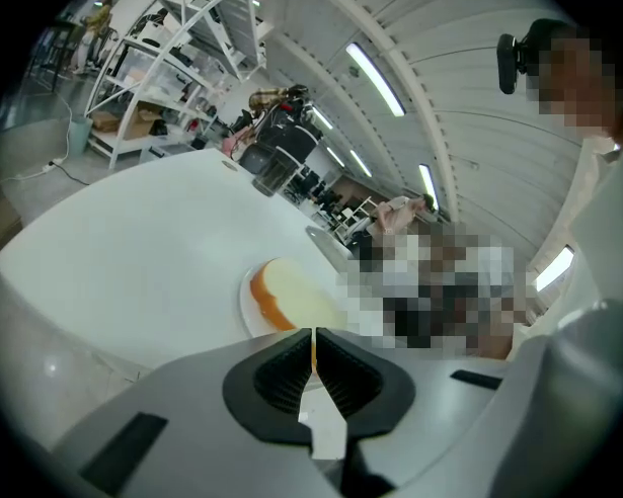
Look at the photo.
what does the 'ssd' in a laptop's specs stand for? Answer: solid-state drive
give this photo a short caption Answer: gripper over a white table with food on a plate
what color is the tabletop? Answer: the tabletop is white.
How far away does the bread seen at 287,294 sit from the point where this was shot in centimeters? Answer in JSON. Answer: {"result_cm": 16.7}
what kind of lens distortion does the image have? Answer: strong fisheye curving, dark corners
